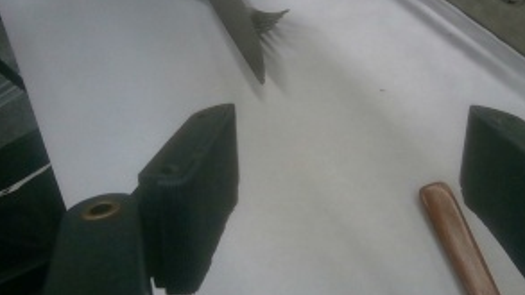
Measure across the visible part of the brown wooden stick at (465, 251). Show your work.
True size ≈ 1.4 cm
Edge pixels: (450, 259), (478, 246)
Size in pixels = sqrt((478 - 450)^2 + (259 - 246)^2) = 31 px
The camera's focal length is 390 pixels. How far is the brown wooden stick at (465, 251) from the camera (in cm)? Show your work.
Distance from the camera = focal length * true size / size in pixels = 390 * 1.4 / 31 = 17.6 cm
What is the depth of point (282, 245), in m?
0.196
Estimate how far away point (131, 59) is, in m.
0.281
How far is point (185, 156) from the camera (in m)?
0.074
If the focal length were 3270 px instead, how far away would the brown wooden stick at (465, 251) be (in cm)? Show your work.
Distance from the camera = focal length * true size / size in pixels = 3270 * 1.4 / 31 = 147.7 cm
